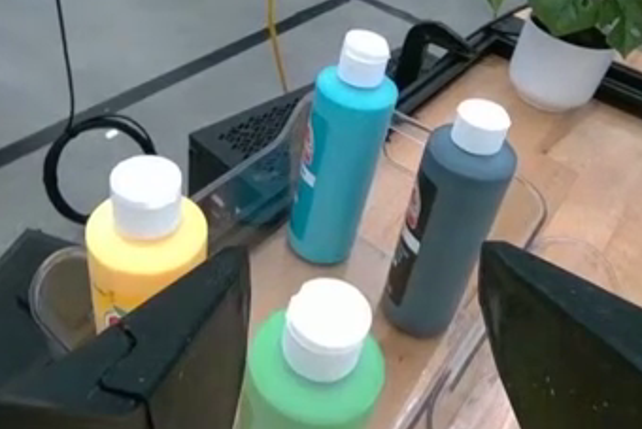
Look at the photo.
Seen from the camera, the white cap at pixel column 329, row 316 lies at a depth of 195 millimetres.
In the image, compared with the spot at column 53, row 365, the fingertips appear higher.
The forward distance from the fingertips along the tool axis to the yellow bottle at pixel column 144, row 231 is 113 millimetres.
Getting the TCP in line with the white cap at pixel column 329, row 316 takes 2 millimetres left and 59 millimetres down.
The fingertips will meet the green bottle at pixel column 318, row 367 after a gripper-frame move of 6 millimetres left, 76 millimetres down and 65 millimetres forward.
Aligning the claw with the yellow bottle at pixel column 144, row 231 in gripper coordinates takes 71 millimetres left and 52 millimetres down.
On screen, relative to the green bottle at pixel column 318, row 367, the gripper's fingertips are higher.
